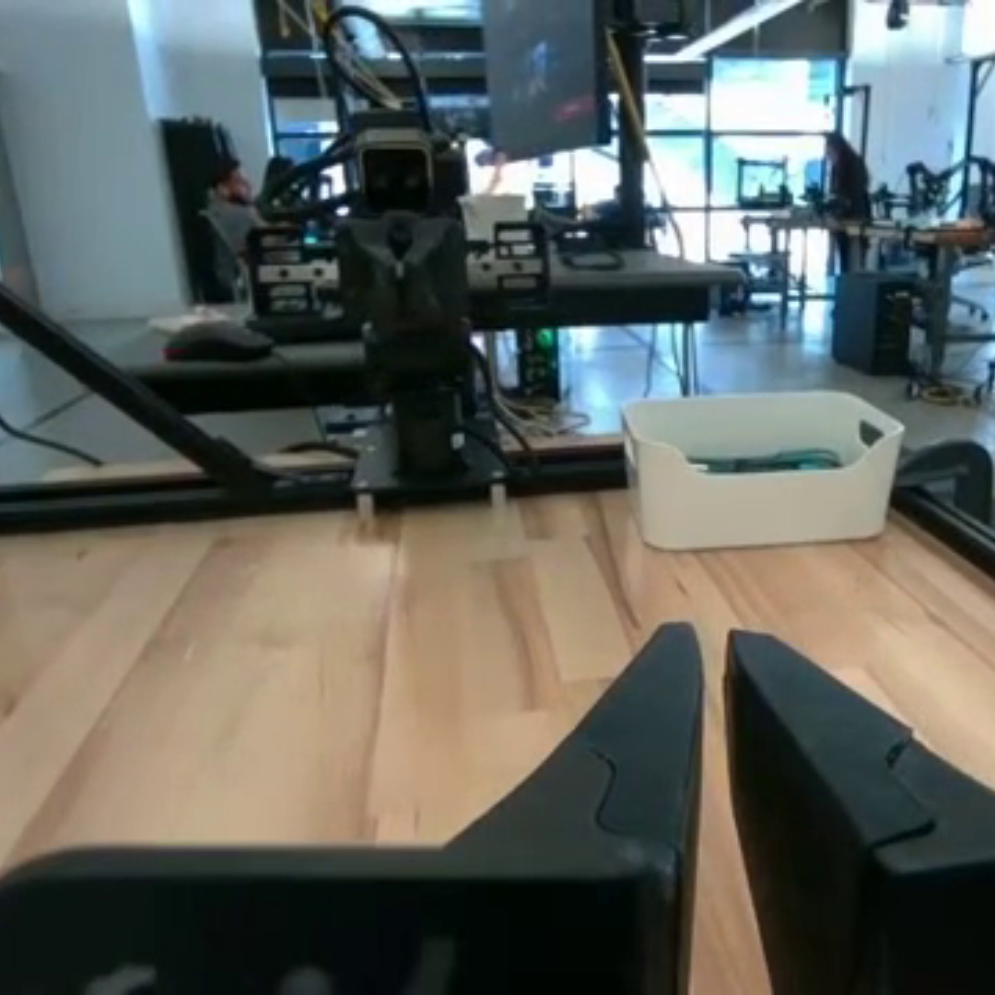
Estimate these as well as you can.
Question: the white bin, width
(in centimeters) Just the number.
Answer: 18.9

